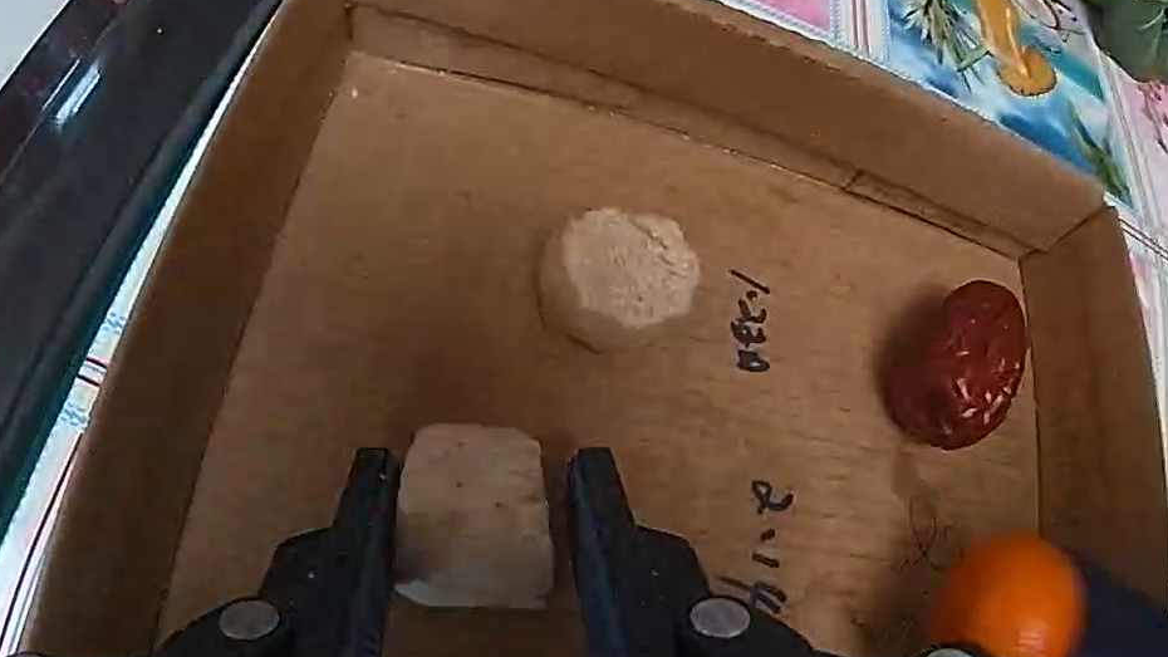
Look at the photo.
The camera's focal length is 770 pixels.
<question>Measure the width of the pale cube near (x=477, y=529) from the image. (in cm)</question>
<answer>2cm</answer>
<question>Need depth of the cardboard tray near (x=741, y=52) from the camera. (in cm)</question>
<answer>15cm</answer>
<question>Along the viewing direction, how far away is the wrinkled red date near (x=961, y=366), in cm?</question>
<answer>14cm</answer>
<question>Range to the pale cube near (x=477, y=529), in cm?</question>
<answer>10cm</answer>
